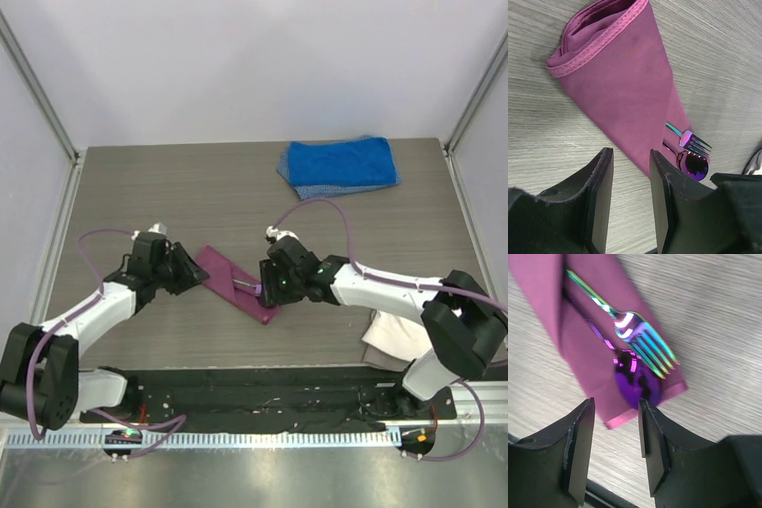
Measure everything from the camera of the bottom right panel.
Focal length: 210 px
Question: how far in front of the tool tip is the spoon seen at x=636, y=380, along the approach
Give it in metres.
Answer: Something like 0.027 m.

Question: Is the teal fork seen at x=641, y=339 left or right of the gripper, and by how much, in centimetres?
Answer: Best guess: 2.0 cm right.

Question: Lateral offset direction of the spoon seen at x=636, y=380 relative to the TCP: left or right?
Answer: Right, I think.

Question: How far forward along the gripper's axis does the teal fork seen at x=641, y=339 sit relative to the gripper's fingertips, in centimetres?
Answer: The teal fork seen at x=641, y=339 is 4.7 cm ahead.

